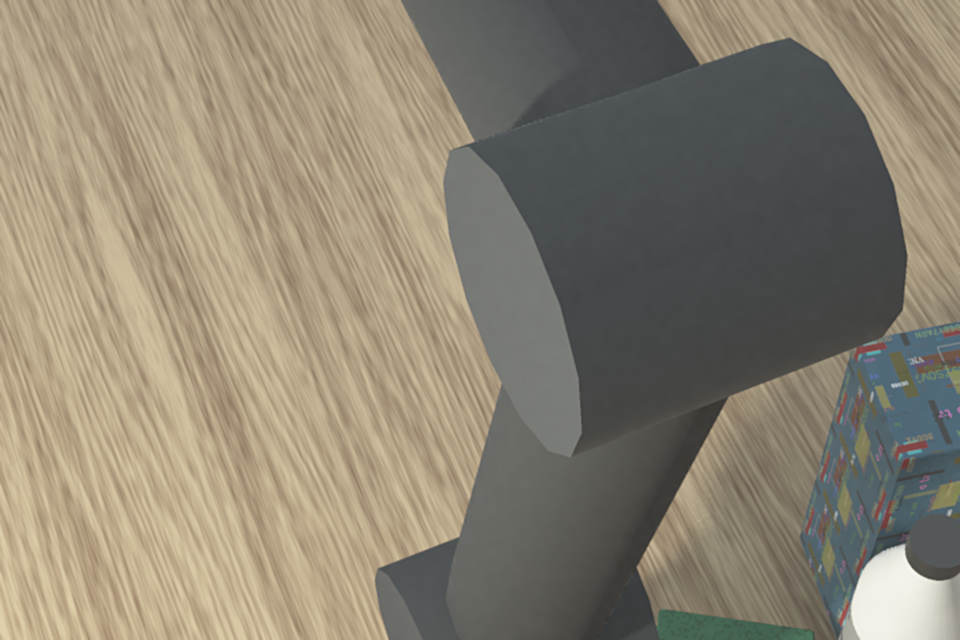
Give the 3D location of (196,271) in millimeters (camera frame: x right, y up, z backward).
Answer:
(-181, 31, -1360)

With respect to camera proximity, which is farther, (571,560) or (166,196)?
(166,196)

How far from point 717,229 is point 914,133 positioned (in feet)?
2.902

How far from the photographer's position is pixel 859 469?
1.115 metres

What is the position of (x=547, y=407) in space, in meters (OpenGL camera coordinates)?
(0.020, -0.025, -0.618)

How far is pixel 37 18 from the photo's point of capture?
4.865 feet

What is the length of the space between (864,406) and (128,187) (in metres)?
0.545

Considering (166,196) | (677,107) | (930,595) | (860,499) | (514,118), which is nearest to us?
(677,107)

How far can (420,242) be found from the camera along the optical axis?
1.375m

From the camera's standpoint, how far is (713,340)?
0.592 m

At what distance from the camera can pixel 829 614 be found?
1.221m

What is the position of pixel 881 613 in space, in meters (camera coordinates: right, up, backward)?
(0.201, -0.147, -1.062)

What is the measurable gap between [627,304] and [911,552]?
49.6 centimetres

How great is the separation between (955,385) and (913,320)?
0.916ft

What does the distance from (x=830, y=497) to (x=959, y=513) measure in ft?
0.291

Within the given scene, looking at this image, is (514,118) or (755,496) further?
(755,496)

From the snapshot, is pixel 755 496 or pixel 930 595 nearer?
pixel 930 595

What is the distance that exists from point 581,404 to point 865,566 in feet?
1.931

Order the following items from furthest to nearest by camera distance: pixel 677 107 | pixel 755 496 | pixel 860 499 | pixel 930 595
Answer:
1. pixel 755 496
2. pixel 860 499
3. pixel 930 595
4. pixel 677 107

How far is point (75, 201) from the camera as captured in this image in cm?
139.1

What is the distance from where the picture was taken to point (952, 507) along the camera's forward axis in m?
1.100

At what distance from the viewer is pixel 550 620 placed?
0.863m

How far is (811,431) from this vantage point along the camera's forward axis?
1.297 metres
